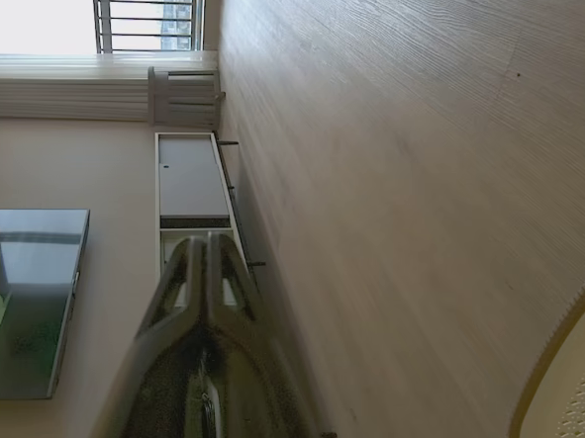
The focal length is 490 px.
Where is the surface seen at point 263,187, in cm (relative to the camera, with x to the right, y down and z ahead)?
(-13.5, -14.6, 228.3)

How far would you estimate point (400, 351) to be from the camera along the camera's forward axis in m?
1.108

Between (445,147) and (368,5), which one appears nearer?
(445,147)

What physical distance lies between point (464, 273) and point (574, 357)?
416mm

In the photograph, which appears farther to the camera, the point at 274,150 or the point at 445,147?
the point at 274,150

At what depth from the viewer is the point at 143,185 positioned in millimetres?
2942

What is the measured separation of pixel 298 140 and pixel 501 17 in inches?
41.29

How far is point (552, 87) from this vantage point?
656 millimetres

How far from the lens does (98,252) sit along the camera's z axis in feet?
7.952

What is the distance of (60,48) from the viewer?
3.825 metres

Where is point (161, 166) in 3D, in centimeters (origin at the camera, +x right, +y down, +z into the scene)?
(-64.8, -25.7, 236.0)

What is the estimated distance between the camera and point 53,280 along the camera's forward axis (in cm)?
210.0

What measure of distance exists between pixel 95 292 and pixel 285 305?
35.41 inches

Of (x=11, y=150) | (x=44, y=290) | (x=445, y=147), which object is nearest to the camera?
(x=445, y=147)

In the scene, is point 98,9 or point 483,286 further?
point 98,9

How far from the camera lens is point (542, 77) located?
0.670m

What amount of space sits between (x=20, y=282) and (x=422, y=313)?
180.4cm

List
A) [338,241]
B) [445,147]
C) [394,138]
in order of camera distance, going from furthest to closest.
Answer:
[338,241], [394,138], [445,147]

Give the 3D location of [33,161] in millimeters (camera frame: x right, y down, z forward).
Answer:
(-1777, -382, 3099)

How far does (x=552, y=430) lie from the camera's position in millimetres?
492

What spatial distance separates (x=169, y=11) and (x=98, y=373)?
116.21 inches

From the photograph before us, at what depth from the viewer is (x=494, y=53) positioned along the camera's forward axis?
75.1 centimetres

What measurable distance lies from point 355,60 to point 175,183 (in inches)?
50.04
